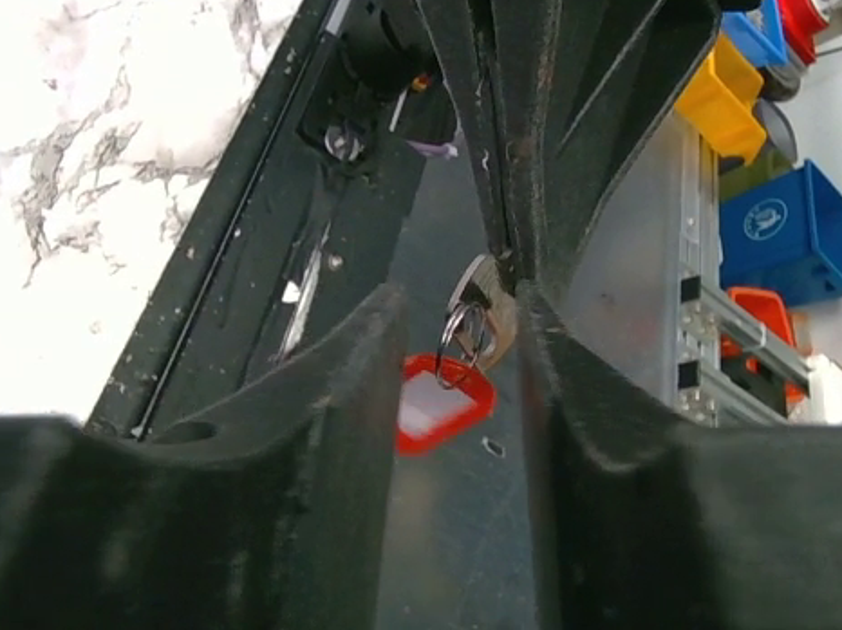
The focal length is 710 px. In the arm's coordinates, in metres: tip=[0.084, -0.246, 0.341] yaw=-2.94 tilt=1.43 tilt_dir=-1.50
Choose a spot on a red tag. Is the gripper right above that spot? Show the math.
Red tag: pixel (459, 410)
Spot straight below the gripper: (460, 301)
Offset right in the image ≈ 0.009 m
Offset up in the image ≈ -0.019 m
Image right, in the arm's axes = (cos(yaw), sin(yaw)) = (cos(-2.94), sin(-2.94)) = (-0.980, -0.200)
Image up, in the arm's axes = (-sin(yaw), cos(yaw)) = (0.200, -0.980)
Move = offset right · image right + offset up · image up = 0.009 · (-0.980, -0.200) + (-0.019) · (0.200, -0.980) = (-0.013, 0.017) m
New position = tip + move = (0.084, -0.246) + (-0.013, 0.017) = (0.071, -0.229) m
Distance to move = √((-0.013)² + 0.017²) = 0.021 m
Lined up (within 0.02 m)? 0.021 ≥ 0.02, so no
